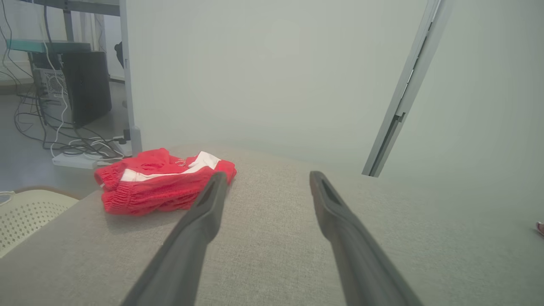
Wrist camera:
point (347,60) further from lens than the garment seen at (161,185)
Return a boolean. true
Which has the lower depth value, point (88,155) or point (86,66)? point (88,155)
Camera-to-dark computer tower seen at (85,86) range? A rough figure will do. 54 inches
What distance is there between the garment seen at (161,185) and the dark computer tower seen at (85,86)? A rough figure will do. 66 inches
